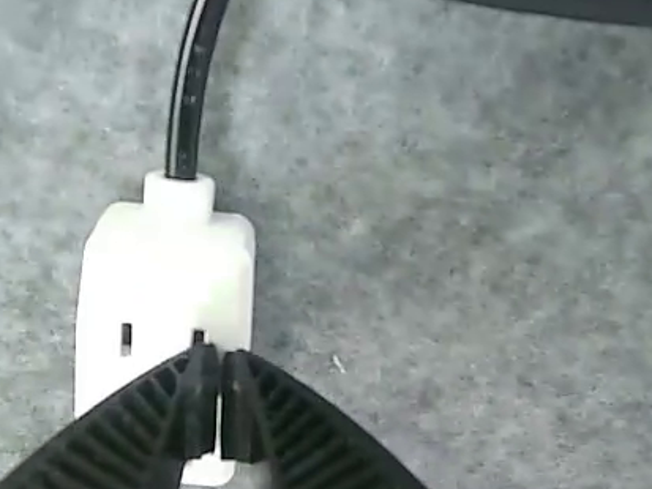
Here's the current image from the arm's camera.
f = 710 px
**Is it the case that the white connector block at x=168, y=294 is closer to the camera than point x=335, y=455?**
no

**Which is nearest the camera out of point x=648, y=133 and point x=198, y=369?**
point x=198, y=369

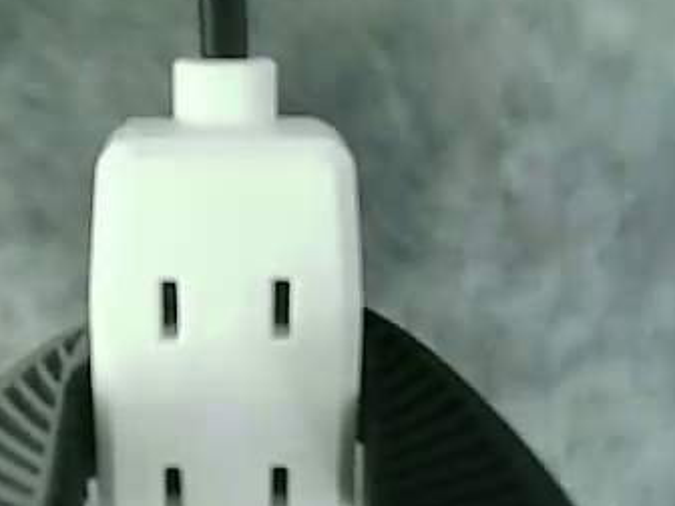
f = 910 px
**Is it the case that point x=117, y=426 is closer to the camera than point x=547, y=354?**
yes

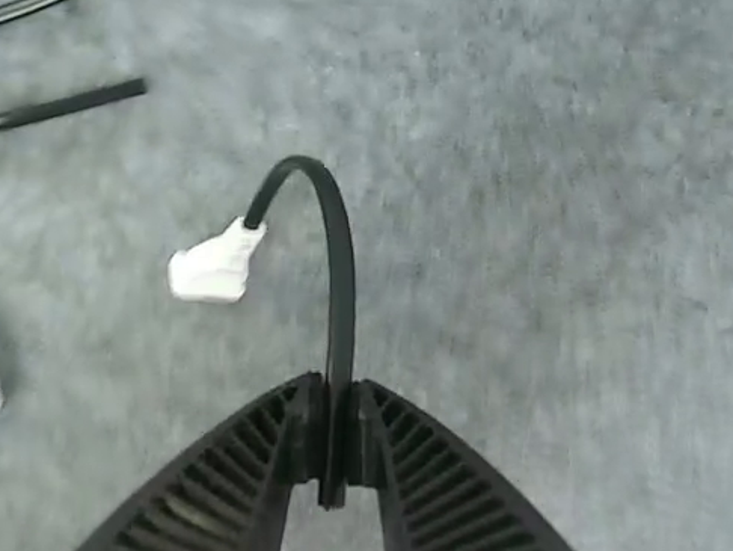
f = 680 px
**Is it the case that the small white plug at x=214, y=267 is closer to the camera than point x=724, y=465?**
yes

